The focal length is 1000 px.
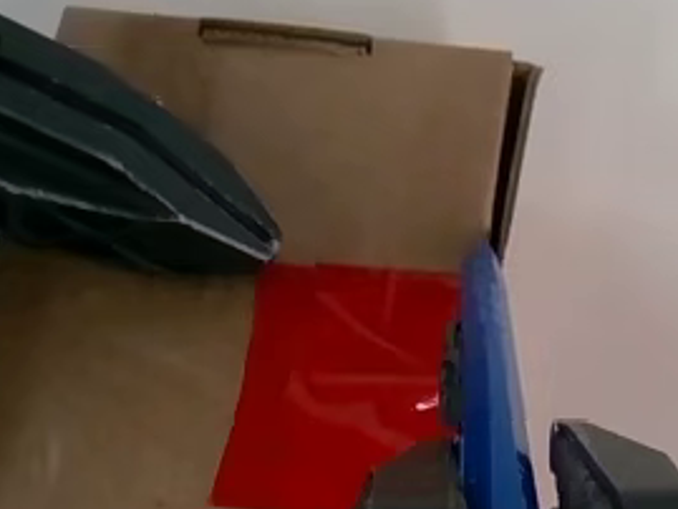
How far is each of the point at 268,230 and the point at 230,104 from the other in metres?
0.033

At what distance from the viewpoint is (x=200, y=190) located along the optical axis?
164 mm

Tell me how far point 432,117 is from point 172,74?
5.0 cm

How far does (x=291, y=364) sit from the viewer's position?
16.5cm

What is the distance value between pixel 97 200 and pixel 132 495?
0.151 feet

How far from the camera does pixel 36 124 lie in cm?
15.7

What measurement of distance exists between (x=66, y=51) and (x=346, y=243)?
5.3cm

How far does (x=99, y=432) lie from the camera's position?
0.164 m

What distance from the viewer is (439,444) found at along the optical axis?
9.1 centimetres

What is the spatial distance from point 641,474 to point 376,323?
92 millimetres

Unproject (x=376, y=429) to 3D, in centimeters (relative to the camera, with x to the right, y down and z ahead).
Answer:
(0.6, 2.8, 15.7)

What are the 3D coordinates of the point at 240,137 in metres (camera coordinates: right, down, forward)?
(-0.017, -0.021, 0.188)

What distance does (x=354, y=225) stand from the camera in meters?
0.176

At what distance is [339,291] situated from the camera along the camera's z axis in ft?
0.558

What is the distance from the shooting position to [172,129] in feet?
0.543

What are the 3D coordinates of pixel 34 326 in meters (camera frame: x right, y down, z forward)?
(-0.051, 0.013, 0.174)

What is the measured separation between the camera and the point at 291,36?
0.196m
